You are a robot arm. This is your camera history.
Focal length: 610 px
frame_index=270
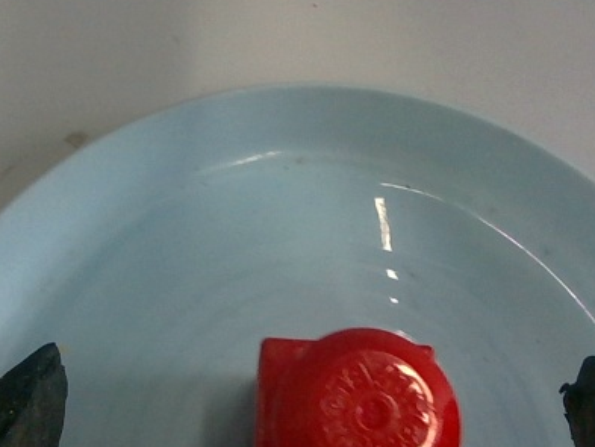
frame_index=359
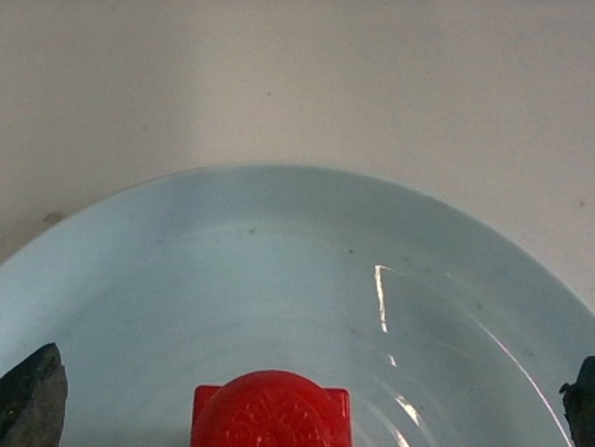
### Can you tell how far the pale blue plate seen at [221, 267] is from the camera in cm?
About 17.3 centimeters from the camera.

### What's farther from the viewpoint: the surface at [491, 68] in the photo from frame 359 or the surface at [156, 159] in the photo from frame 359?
The surface at [491, 68] in the photo from frame 359 is more distant.

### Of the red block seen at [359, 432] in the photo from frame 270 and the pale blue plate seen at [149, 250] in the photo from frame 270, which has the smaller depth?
The nearer one is the red block.

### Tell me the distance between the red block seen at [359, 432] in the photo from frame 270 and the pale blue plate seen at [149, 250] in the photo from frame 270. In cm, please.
Looks like 8.2 centimeters.

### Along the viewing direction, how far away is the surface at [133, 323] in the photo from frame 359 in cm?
Roughly 16.3 centimeters from the viewpoint.

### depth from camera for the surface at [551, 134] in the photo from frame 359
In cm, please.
Depth: 21.7 centimeters.

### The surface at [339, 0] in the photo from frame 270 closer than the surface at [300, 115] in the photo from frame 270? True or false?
False

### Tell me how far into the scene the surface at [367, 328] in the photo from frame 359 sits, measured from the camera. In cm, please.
Around 16.6 centimeters.

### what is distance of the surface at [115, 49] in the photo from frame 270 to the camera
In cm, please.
The camera is 18.1 centimeters from the surface at [115, 49] in the photo from frame 270.

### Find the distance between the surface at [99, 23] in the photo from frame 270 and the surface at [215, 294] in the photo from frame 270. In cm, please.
Roughly 9.9 centimeters in a straight line.

